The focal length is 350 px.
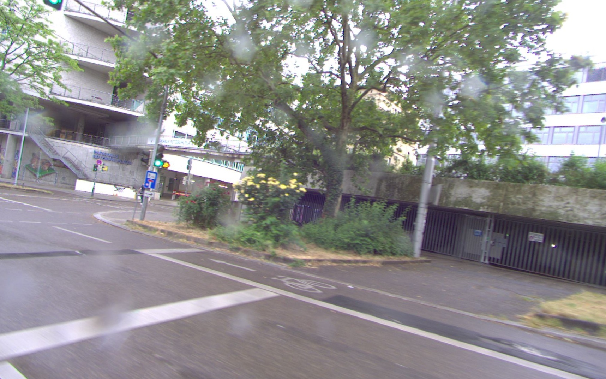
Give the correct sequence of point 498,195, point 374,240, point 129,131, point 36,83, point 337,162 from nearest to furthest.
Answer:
point 374,240, point 337,162, point 498,195, point 36,83, point 129,131

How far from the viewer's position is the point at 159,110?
15382 millimetres

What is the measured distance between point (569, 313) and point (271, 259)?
21.5 feet

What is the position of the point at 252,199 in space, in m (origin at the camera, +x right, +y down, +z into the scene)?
(-1.56, 0.31, 10.78)

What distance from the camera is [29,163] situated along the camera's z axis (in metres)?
38.4

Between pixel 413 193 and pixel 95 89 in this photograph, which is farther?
pixel 95 89

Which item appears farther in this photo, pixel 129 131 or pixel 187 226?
pixel 129 131

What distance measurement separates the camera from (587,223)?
47.0ft

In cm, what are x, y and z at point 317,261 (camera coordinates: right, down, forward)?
(40, 193, 963)

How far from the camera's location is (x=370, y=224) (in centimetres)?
1301

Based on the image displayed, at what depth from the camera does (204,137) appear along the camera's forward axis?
18261 mm

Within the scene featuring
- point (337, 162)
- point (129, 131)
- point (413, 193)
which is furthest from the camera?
point (129, 131)

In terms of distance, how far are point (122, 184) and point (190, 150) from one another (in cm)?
1458

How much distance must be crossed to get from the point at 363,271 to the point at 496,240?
1147cm

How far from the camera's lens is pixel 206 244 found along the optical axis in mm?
10752

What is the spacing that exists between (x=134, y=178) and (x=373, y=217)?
108ft

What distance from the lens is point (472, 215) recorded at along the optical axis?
18.5 metres

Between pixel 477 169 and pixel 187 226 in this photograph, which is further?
pixel 477 169

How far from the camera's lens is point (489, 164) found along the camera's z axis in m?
18.4

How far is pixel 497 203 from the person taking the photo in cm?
1678

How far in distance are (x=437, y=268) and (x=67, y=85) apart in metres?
41.2

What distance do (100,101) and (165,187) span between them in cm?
1406

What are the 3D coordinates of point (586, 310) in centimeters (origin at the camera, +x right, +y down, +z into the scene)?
(573, 235, 674)
